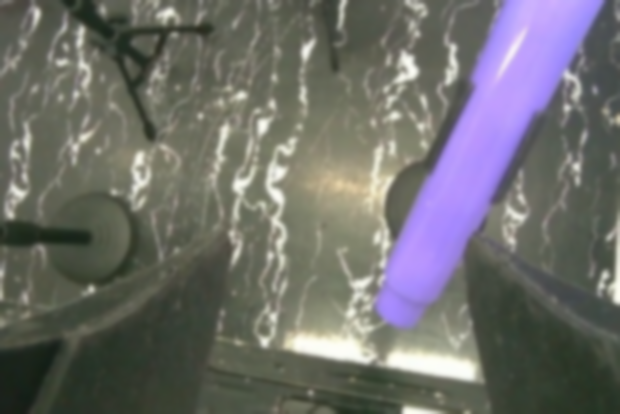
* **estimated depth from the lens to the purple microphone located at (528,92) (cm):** 18.4
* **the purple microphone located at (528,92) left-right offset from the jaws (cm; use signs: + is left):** -7.2
